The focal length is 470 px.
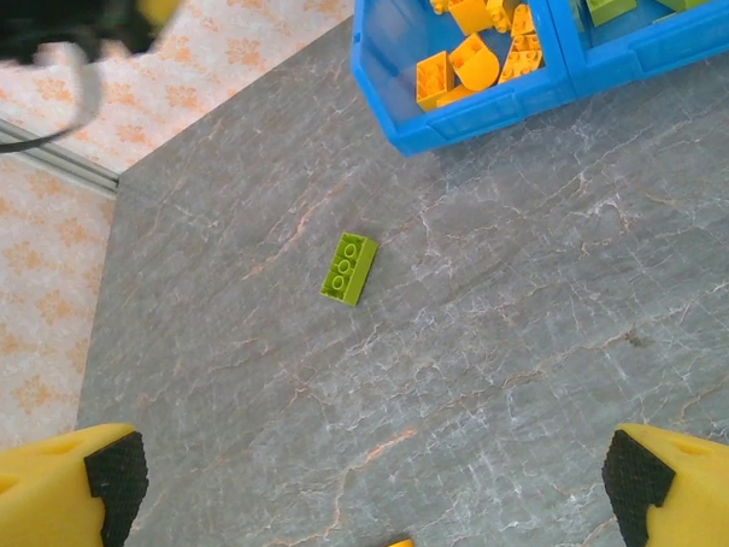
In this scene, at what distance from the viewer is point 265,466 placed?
1.501 ft

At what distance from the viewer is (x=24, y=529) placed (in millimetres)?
64

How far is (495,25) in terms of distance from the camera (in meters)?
0.426

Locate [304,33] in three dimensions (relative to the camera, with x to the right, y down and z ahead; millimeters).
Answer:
(-81, -323, 626)

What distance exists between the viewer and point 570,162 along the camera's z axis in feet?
1.196

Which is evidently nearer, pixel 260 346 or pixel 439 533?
pixel 439 533

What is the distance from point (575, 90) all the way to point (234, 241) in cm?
42.2

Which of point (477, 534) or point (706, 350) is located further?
point (477, 534)

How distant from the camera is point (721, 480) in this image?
0.067 metres

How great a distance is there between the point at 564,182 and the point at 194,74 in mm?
567

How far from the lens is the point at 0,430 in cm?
69.6

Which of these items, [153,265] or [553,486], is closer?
[553,486]

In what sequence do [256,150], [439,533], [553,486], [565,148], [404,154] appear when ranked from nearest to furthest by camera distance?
[553,486], [439,533], [565,148], [404,154], [256,150]

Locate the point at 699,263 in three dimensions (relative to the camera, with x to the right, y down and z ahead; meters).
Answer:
(0.214, -0.007, 0.294)

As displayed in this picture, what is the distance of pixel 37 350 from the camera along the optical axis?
760 millimetres

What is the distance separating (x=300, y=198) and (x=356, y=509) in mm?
328

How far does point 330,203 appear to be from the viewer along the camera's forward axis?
513 mm

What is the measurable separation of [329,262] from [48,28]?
1.051 ft

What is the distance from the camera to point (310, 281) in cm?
49.6

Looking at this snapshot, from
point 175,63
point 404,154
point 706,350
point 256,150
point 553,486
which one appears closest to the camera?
point 706,350

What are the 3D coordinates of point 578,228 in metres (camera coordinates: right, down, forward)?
(0.159, -0.034, 0.346)

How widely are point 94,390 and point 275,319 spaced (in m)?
0.374

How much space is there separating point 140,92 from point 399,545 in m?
0.713
